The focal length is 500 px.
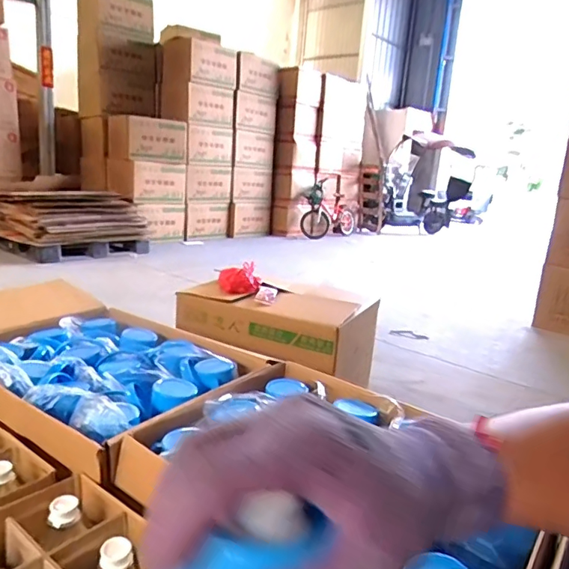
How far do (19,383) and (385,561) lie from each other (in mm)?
1132

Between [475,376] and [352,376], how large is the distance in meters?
0.660

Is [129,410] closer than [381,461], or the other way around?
[381,461]

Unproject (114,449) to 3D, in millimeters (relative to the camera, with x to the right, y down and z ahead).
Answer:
(-317, 307, 923)

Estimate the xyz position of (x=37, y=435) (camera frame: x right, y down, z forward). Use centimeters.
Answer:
(-50.9, 31.0, 102.1)

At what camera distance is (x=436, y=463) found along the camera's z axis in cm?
24.4

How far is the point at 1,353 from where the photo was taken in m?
1.249

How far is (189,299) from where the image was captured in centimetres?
190.2

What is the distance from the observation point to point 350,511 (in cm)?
20.1

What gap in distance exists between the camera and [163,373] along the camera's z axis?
126.0cm

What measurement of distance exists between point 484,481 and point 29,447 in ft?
3.394

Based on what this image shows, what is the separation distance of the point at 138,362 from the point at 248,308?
0.579 meters

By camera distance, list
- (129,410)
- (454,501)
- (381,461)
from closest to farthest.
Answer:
(381,461) → (454,501) → (129,410)

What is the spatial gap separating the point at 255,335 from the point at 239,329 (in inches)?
2.65

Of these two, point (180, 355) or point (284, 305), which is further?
point (284, 305)

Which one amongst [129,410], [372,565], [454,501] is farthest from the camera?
[129,410]

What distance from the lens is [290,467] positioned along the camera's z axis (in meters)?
0.203

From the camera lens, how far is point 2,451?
1010 millimetres

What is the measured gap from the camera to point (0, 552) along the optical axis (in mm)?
813

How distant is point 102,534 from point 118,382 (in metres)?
0.407

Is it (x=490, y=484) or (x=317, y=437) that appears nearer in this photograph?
(x=317, y=437)

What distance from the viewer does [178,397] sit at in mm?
1152

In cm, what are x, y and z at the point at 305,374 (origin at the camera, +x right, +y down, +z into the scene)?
(5.6, 23.6, 129.6)
